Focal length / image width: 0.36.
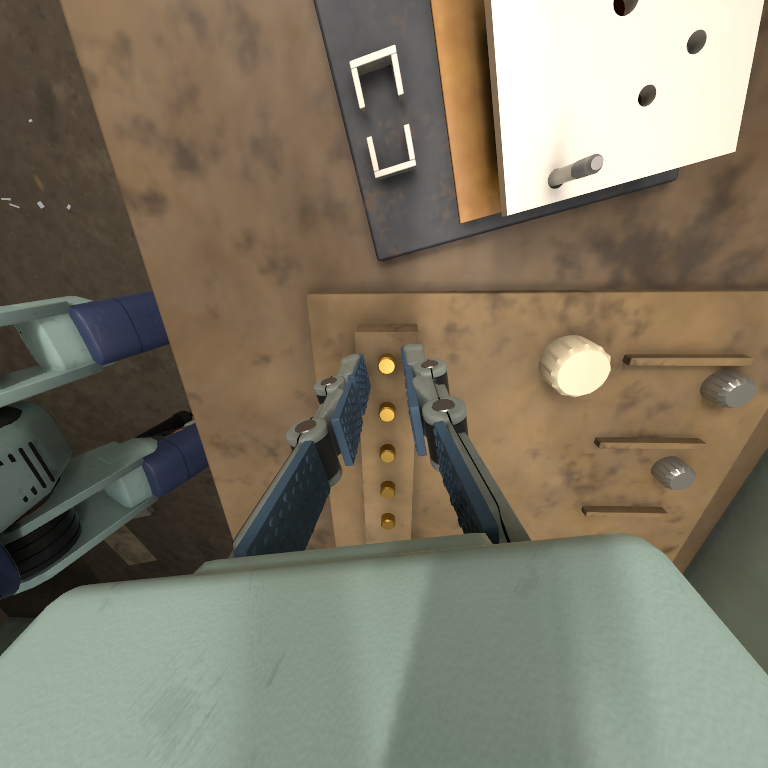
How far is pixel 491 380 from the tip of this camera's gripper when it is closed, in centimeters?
9.6

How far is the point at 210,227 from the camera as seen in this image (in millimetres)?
198

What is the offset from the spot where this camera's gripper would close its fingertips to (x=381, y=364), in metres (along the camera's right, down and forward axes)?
(-0.002, -0.011, 0.022)

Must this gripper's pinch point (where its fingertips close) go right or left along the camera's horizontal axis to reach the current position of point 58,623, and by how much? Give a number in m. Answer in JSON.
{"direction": "left", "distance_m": 0.048}

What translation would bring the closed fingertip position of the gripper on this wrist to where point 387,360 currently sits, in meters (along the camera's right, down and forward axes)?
(0.002, -0.014, 0.021)

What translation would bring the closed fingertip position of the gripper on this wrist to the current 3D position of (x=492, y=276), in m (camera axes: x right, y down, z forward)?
(0.073, -0.071, 0.035)

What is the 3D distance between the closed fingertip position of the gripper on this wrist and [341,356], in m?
0.06

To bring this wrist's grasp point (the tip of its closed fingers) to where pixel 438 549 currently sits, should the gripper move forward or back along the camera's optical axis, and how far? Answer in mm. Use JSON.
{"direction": "back", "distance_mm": 121}

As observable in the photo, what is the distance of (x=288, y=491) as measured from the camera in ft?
0.30

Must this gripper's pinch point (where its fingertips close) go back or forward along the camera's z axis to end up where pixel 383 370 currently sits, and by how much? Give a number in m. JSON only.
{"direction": "forward", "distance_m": 0.024}

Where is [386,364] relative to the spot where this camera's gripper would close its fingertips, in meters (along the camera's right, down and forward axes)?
(0.001, -0.011, 0.022)

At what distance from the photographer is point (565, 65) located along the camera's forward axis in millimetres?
119

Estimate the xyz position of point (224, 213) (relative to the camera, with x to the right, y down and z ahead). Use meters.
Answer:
(-0.101, -0.108, 0.194)

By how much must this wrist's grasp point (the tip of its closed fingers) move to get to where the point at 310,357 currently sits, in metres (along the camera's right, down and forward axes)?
(-0.057, -0.019, 0.064)

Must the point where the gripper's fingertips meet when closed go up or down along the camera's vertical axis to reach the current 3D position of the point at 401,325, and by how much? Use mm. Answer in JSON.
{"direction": "up", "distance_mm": 38}

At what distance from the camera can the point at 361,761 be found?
0.03 meters

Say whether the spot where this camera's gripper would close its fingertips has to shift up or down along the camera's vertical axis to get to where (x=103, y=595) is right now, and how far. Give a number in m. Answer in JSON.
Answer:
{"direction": "down", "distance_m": 0.034}

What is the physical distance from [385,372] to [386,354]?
0.45 inches
